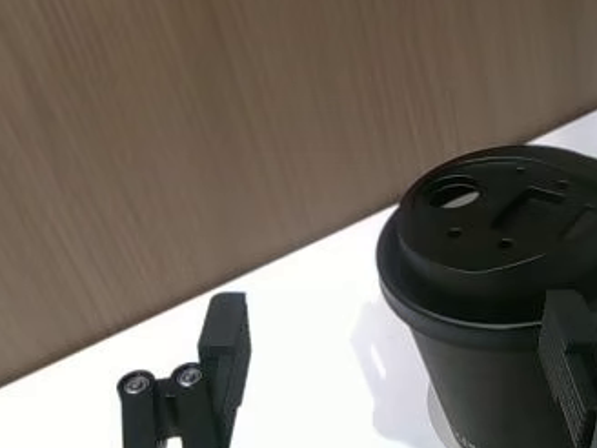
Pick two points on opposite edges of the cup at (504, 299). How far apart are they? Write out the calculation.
Real size ≈ 10.5 cm
Edge pixels: (462, 447), (549, 148)
Size in pixels = √((549 - 462)² + (447 - 148)²) = 311 px
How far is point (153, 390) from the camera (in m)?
0.154
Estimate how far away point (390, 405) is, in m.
0.292
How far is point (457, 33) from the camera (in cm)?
40.9
